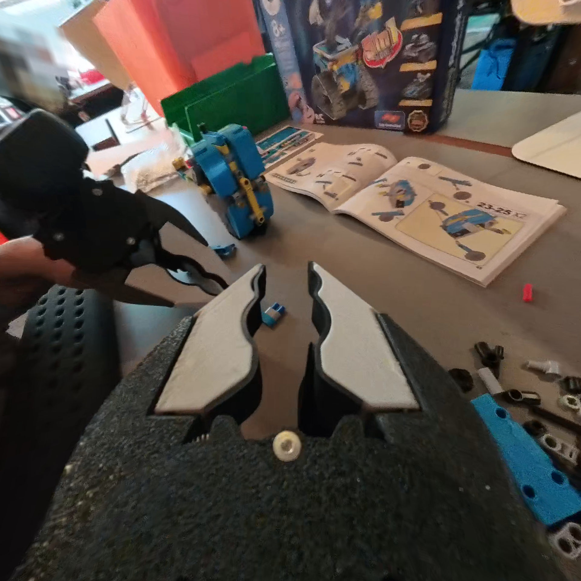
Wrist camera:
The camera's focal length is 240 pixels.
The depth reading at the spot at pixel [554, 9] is 8.2 inches.
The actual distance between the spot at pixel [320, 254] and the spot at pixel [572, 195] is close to 9.9 inches.
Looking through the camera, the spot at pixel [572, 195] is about 9.4 inches away.
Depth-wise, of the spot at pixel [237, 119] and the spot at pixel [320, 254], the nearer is the spot at pixel [320, 254].
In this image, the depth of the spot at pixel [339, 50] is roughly 14.9 inches.
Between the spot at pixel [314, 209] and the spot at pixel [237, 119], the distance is 13.9 inches.
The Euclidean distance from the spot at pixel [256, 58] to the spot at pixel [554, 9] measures 25.1 inches.
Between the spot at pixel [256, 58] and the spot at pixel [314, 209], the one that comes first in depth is the spot at pixel [314, 209].
